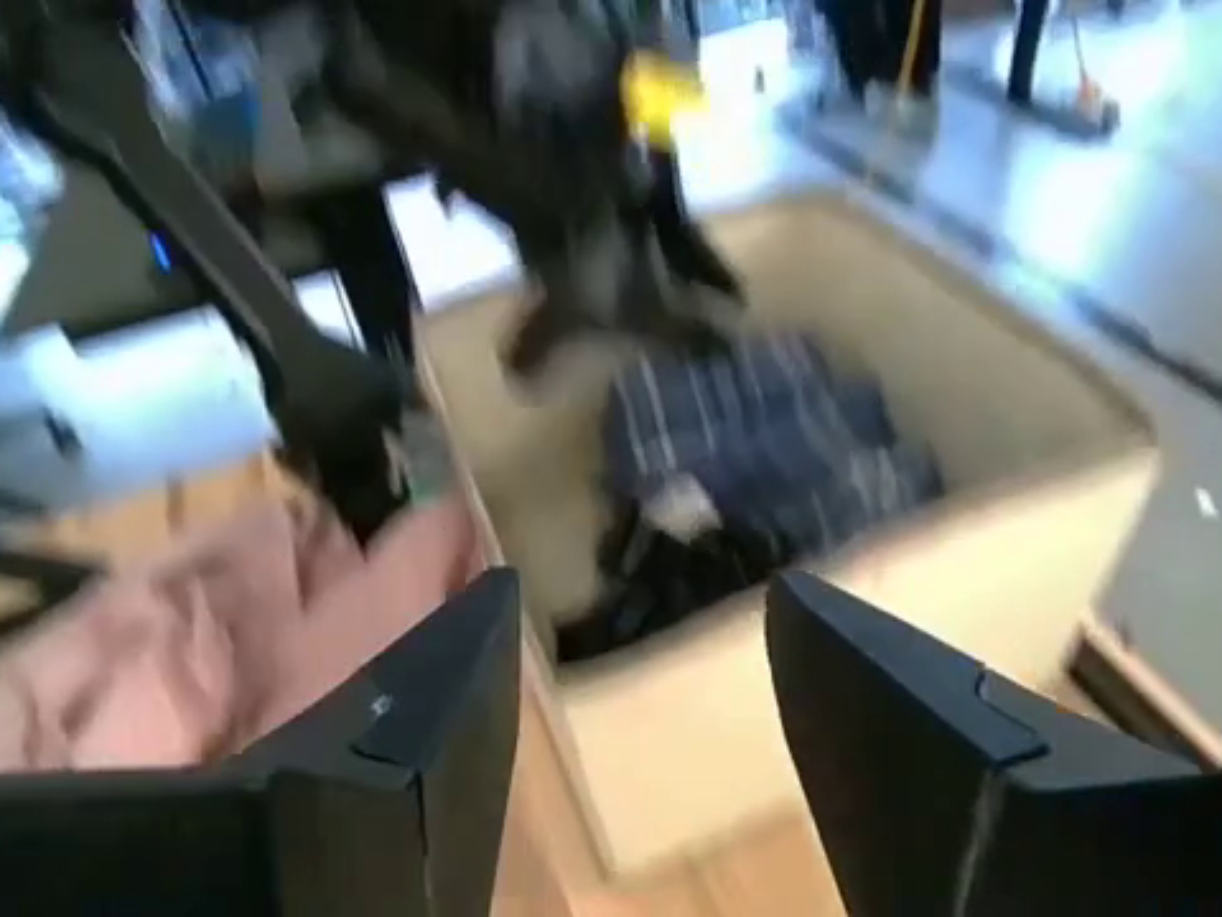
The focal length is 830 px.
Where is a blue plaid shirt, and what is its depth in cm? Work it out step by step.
Location: (757, 421)
Edges: (614, 384), (938, 491)
Apparent size = √((938 - 614)² + (491 - 384)²) = 341 px
Physical size ≈ 20.6 cm
Distance = focal length · physical size / apparent size = 830 · 20.6 / 341 = 50.1 cm
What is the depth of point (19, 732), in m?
0.466
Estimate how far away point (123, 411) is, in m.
2.374
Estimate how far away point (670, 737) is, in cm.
34.9
